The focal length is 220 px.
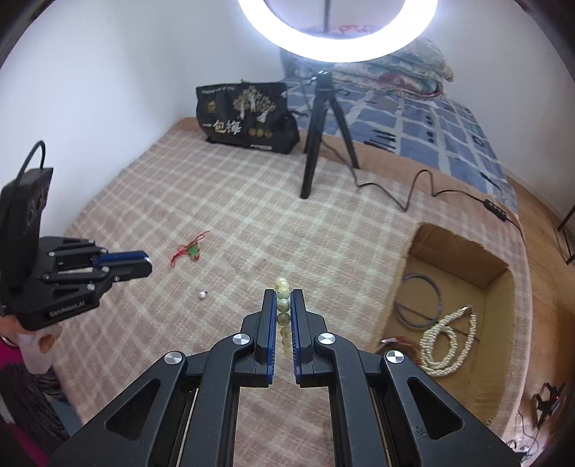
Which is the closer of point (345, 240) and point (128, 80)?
point (345, 240)

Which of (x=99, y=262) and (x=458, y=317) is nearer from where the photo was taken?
(x=99, y=262)

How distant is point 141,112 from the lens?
44.0 cm

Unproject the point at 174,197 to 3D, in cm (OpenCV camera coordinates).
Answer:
(-20.2, -7.8, 37.4)

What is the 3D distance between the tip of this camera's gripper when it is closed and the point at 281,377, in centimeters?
12.8

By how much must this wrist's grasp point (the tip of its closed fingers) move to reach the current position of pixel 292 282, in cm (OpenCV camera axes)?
(1.1, 1.6, 13.6)

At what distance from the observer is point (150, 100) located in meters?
0.445

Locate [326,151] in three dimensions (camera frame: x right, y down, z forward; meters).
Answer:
(0.089, -0.180, 0.424)

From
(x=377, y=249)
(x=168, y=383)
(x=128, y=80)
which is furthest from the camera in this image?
(x=128, y=80)

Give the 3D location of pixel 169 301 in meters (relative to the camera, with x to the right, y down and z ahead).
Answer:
(-0.150, 0.082, 0.257)

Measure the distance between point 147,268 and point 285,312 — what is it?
0.473 ft

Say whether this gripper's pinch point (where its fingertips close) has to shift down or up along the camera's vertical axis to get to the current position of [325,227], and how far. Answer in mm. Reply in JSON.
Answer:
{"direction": "up", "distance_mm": 53}

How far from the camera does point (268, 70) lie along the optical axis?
2.626 ft

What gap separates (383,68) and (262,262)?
38.10 inches

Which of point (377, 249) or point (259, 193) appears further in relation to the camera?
point (259, 193)

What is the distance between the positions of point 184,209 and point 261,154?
0.193 metres

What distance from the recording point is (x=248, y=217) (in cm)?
33.3

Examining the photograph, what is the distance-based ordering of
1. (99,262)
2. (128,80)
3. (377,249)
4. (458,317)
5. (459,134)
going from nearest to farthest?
(99,262) → (458,317) → (377,249) → (128,80) → (459,134)

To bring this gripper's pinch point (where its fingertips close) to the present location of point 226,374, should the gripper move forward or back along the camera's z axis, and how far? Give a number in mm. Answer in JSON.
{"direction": "back", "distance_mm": 69}

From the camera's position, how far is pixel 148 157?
48.4 centimetres

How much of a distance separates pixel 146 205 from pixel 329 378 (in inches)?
16.91

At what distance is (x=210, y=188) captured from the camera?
0.378 m

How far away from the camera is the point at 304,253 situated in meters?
0.287

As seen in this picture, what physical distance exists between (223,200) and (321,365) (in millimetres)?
327

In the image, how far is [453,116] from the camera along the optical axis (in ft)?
2.170

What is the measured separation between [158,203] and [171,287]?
0.187 metres

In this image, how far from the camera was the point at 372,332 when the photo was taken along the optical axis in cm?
21.7
